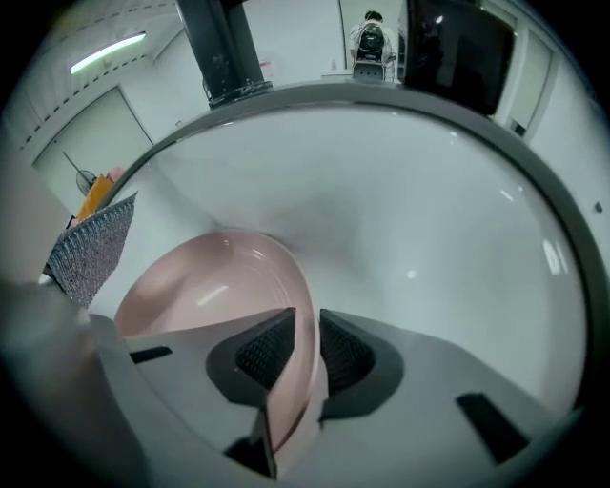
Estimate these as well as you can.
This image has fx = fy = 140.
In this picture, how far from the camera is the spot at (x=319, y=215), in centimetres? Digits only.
10.6
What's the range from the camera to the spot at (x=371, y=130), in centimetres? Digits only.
6.2
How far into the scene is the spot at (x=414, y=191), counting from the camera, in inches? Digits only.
2.5
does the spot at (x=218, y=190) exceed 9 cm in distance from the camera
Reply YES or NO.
YES
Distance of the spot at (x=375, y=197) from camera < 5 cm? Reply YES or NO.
NO
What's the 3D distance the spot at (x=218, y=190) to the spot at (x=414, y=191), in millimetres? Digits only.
172
